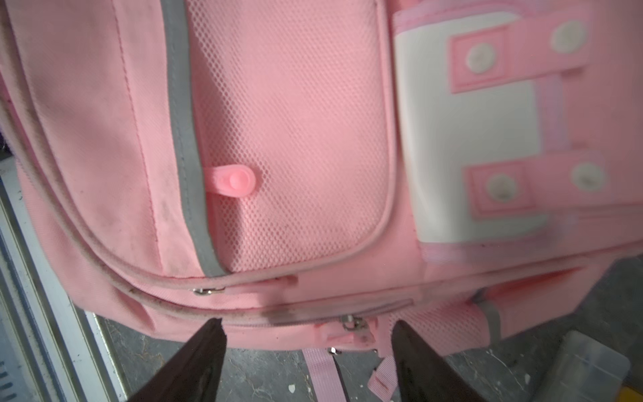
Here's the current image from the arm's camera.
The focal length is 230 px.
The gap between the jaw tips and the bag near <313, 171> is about 0.06m.
